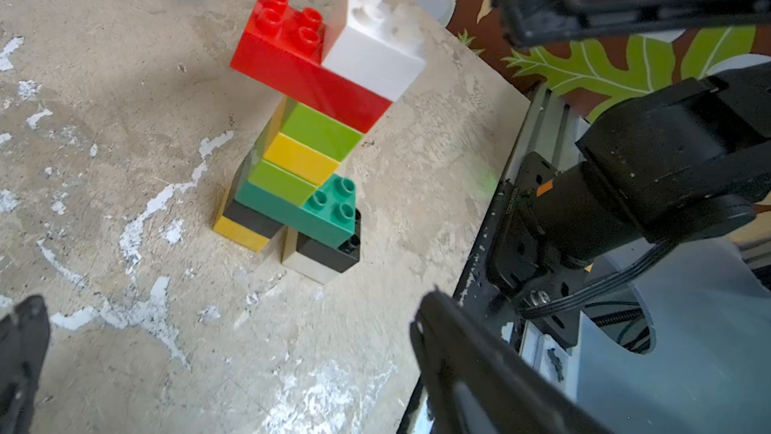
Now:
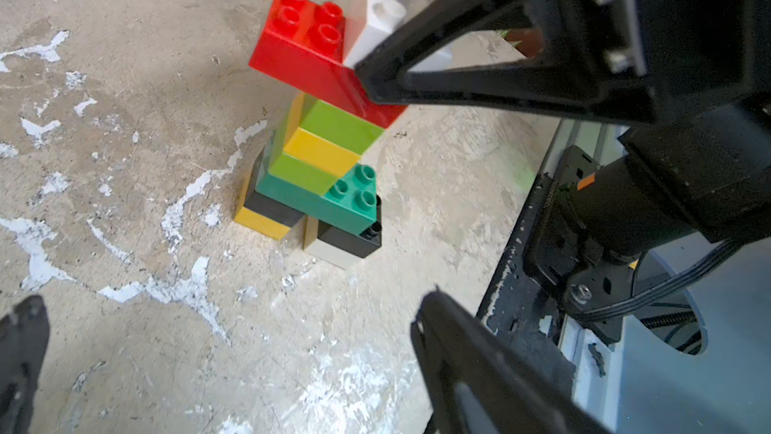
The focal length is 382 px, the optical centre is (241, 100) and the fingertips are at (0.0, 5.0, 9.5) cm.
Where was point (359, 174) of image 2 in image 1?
[339, 186]
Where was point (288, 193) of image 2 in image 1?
[267, 203]
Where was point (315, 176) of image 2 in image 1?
[294, 185]
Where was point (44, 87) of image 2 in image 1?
out of view
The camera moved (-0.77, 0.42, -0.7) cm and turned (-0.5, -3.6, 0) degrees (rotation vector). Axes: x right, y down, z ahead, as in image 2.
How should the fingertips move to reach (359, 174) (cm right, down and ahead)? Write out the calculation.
Match in image 1: (339, 186)
Lens distortion: small, but non-square pixels can throw off triangulation
Depth ~ 21.3 cm
Right of the camera ~ 6.6 cm
Down from the camera ~ 3.9 cm
From the fingertips = (right, down, depth) - fingertips = (6.6, 3.9, 21.3) - (0.0, 5.0, 9.5) = (6.6, -1.1, 11.8) cm
Between the fingers? no
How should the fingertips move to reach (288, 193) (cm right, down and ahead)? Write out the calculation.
Match in image 1: (267, 203)
Lens distortion: small
Corrected for the turn = (267, 203) rotated by (0.5, 3.6, 0) degrees = (291, 200)
Disparity in y = 200 - 193 = 7 px, too small to triangulate
Depth ~ 20.6 cm
Right of the camera ~ 2.6 cm
Down from the camera ~ 4.7 cm
From the fingertips = (right, down, depth) - fingertips = (2.6, 4.7, 20.6) - (0.0, 5.0, 9.5) = (2.6, -0.3, 11.1) cm
Between the fingers? no
